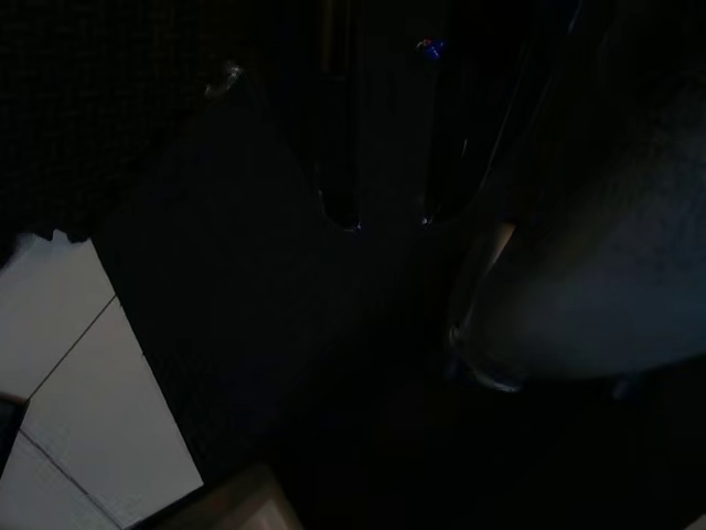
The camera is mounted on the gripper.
[request] Report the depth value at point (281, 226).
(a) 62.6 centimeters (b) 40.4 centimeters (c) 26.0 centimeters
[reply] (a)
[request] In this picture, how far from the camera is point (146, 475)?
(a) 11.3 centimeters (b) 33.1 centimeters (c) 19.3 centimeters (d) 56.6 centimeters
[reply] (d)
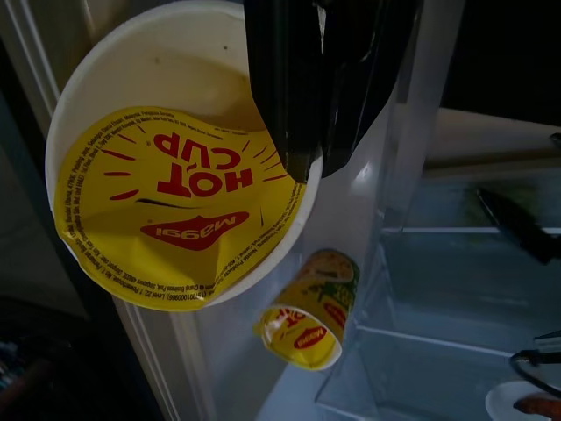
[request] Report the depth value at point (206, 35).
(a) 13.1 centimeters (b) 7.8 centimeters
[reply] (a)
[request] In this picture, how far from the camera is point (182, 160)?
(a) 30.4 centimeters (b) 6.9 centimeters (c) 14.5 centimeters
[reply] (c)
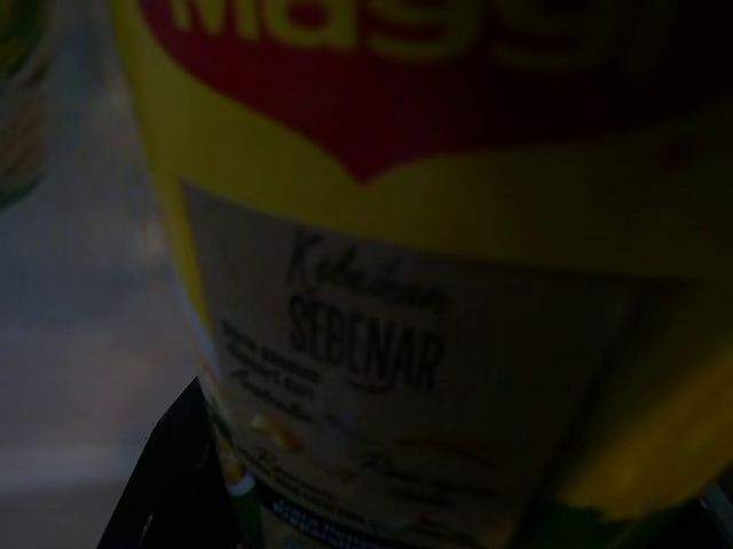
[request] Report the depth value at point (361, 223).
(a) 1.5 centimeters (b) 2.9 centimeters (c) 5.6 centimeters
[reply] (c)
[request] In this picture, how far from the camera is point (317, 332)?
(a) 12.7 centimeters (b) 6.0 centimeters (c) 56.9 centimeters (d) 26.9 centimeters
[reply] (b)
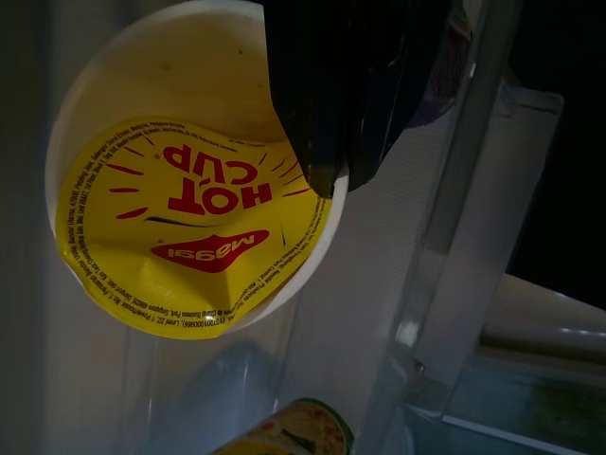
[request] Report the depth value at point (174, 116).
(a) 13.5 centimeters (b) 2.2 centimeters (c) 7.4 centimeters (d) 4.0 centimeters
[reply] (a)
[request] In this picture, how far from the camera is point (332, 88)?
(a) 12.1 centimeters (b) 6.4 centimeters (c) 22.7 centimeters (d) 3.4 centimeters
[reply] (b)
